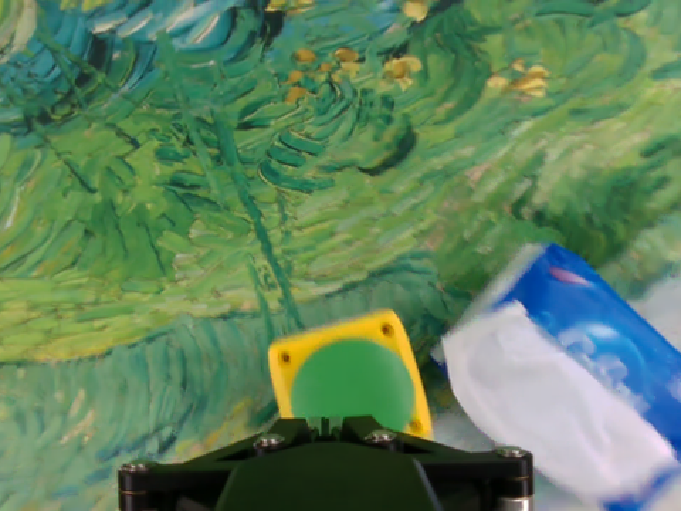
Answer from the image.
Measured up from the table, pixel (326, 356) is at 7.8 centimeters.
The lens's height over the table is 38.5 centimeters.
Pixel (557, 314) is 4.7 centimeters above the table.
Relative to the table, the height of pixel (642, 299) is 0.0 centimeters.
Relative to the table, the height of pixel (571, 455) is 4.5 centimeters.
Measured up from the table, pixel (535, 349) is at 5.3 centimeters.
